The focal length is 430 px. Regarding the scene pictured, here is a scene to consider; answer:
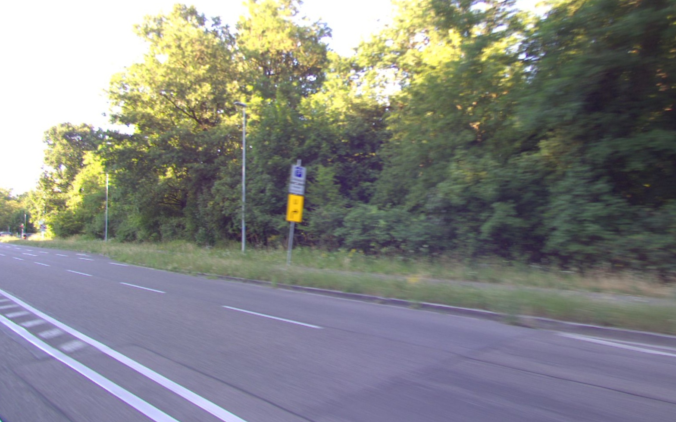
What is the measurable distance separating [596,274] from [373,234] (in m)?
8.62

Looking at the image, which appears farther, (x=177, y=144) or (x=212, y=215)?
(x=177, y=144)

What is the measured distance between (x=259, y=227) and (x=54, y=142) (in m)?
68.7

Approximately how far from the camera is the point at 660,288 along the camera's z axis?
33.8ft

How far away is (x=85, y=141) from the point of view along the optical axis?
253 feet

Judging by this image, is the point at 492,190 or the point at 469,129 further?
the point at 469,129

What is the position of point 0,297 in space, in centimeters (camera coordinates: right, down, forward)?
(-741, 186, 959)

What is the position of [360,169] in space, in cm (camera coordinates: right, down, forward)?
(134, -240, 2540)

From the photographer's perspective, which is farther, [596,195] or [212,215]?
[212,215]

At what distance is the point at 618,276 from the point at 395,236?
787cm

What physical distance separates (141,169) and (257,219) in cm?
1566

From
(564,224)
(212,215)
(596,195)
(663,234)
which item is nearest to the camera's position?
(663,234)

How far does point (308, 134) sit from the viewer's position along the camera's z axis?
25249 mm

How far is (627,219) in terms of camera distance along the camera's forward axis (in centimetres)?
1230

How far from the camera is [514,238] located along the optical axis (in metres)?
14.9

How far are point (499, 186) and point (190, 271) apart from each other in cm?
1228

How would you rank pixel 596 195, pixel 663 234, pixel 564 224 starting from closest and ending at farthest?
pixel 663 234 → pixel 564 224 → pixel 596 195

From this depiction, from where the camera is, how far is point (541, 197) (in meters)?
15.1

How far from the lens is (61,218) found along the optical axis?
227ft

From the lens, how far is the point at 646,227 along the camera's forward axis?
1182 centimetres

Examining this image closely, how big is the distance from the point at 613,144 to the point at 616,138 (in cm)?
25

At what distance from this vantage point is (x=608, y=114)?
12642 mm

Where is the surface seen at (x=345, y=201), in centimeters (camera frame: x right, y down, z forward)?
(38, -43, 2072)
